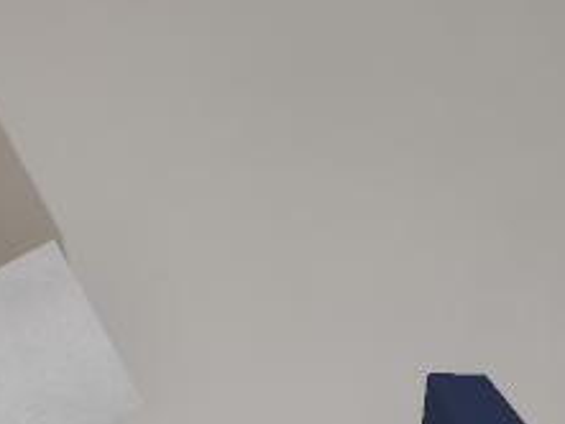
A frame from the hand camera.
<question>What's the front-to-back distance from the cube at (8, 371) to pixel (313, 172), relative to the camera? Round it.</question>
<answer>9 centimetres</answer>
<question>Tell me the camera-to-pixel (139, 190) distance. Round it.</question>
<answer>28 centimetres</answer>
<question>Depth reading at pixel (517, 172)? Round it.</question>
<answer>34 centimetres</answer>
